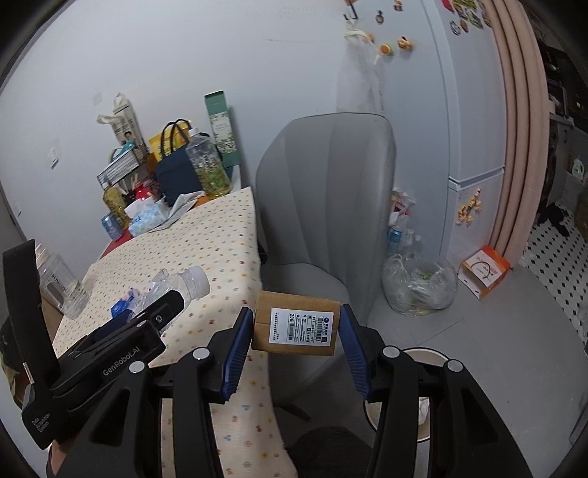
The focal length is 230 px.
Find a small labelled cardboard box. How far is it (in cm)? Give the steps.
Pixel: (290, 324)
Edge pixels: (254, 319), (337, 330)
Apparent size = √((337 − 254)² + (330 − 319)²) = 84 px
True size ≈ 4.3 cm
Distance from the camera = focal length × true size / apparent size = 230 × 4.3 / 84 = 11.8 cm
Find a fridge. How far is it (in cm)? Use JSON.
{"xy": [444, 98], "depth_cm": 51.0}
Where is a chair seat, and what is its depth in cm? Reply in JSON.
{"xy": [293, 374], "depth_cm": 49.8}
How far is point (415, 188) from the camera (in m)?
0.939
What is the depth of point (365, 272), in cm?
45.1
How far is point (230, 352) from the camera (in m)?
0.078
